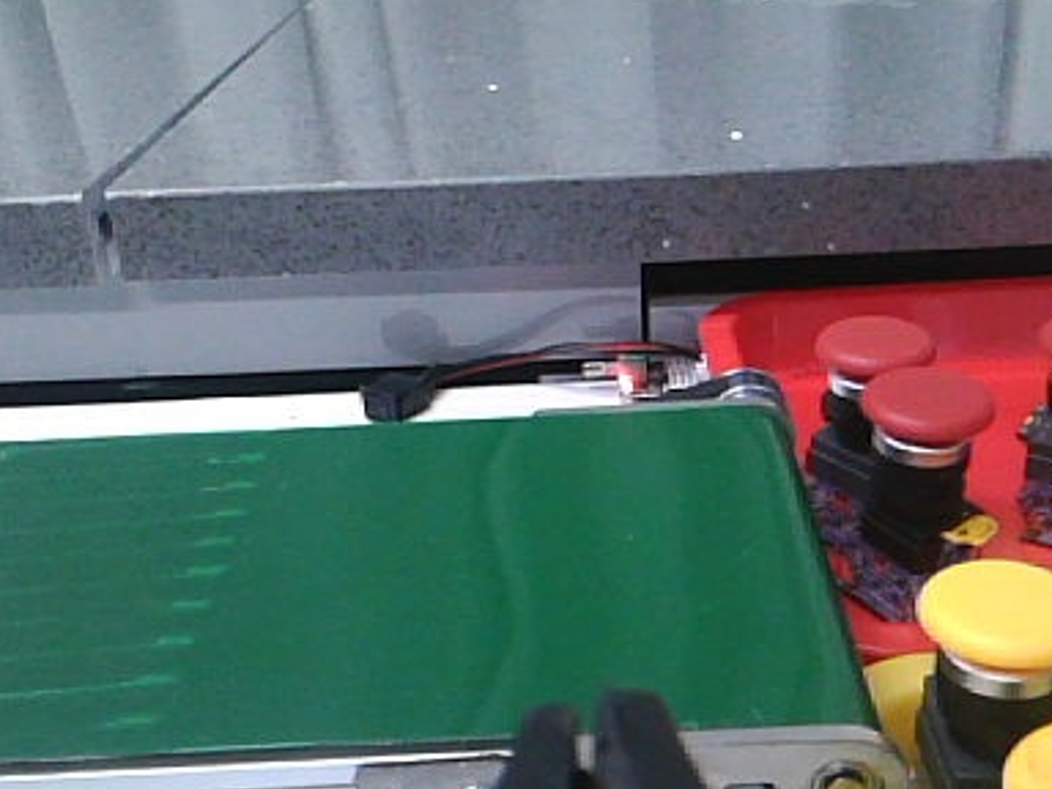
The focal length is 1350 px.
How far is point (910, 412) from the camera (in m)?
0.39
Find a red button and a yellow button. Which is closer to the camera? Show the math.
Red button: pixel (927, 406), depth ≈ 39.4 cm
Yellow button: pixel (1012, 617), depth ≈ 30.0 cm
Comparison: 30.0 < 39.4
Answer: yellow button
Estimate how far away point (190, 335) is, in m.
0.60
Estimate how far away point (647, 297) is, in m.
0.59
